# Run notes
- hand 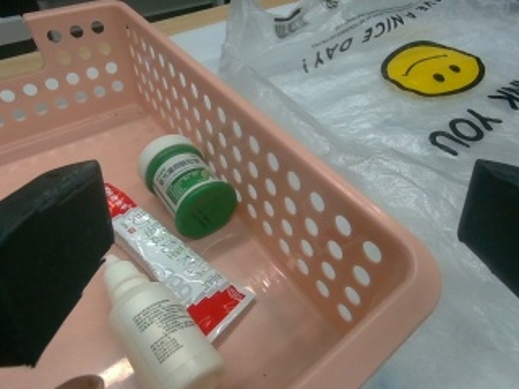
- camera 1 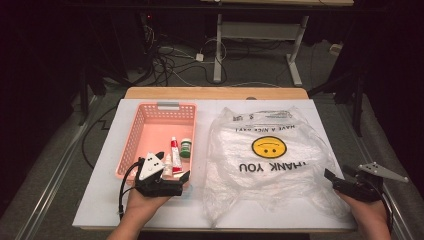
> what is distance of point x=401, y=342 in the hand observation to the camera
Looking through the camera, point x=401, y=342 in the hand observation is about 92 mm away.
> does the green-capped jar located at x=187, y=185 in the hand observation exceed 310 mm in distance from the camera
nope
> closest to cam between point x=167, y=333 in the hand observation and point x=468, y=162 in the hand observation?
Of point x=167, y=333 in the hand observation and point x=468, y=162 in the hand observation, the lower depth value goes to point x=167, y=333 in the hand observation.
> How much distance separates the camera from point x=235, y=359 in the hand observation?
The scene depth at point x=235, y=359 in the hand observation is 167 mm.
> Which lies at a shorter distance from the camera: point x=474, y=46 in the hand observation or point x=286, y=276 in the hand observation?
Checking point x=474, y=46 in the hand observation against point x=286, y=276 in the hand observation, the one with less depth is point x=286, y=276 in the hand observation.
